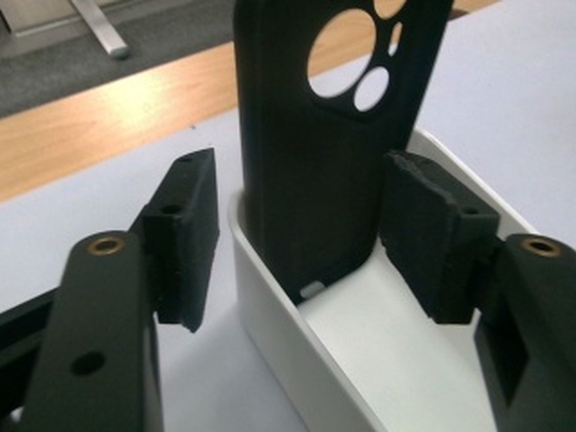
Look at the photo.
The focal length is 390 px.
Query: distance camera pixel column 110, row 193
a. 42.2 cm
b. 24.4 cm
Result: b.
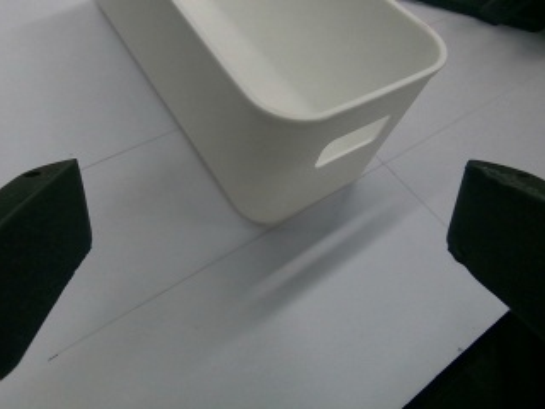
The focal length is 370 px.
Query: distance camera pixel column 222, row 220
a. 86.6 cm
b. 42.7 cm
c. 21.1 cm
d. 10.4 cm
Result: c.
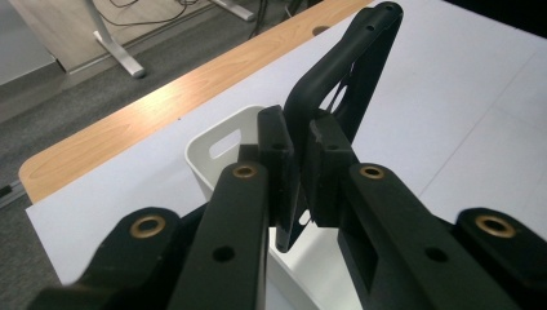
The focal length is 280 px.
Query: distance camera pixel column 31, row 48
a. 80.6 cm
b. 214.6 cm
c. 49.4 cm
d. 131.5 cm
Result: d.
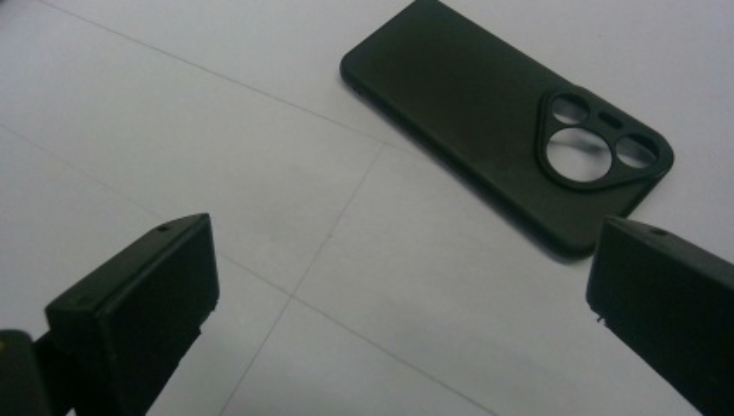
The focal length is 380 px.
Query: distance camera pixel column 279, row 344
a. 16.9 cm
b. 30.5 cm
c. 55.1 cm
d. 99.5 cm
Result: a.
